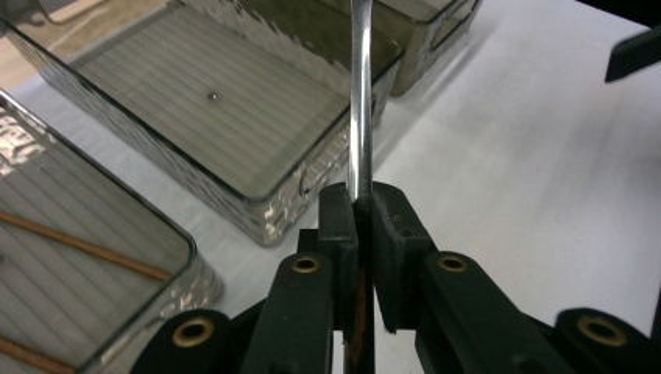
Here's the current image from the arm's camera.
From the viewpoint of this photo, the spot at pixel <223, 61> is 316 mm away.
The spot at pixel <533, 127> and the spot at pixel <223, 61> are 291 mm apart.
The actual distance between the spot at pixel <479, 167> and the spot at pixel <502, 273> is close to 88 mm.
In camera coordinates, the spot at pixel <194, 112> has a depth of 284 mm.
The picture puts the spot at pixel <502, 273> at a depth of 237 mm.
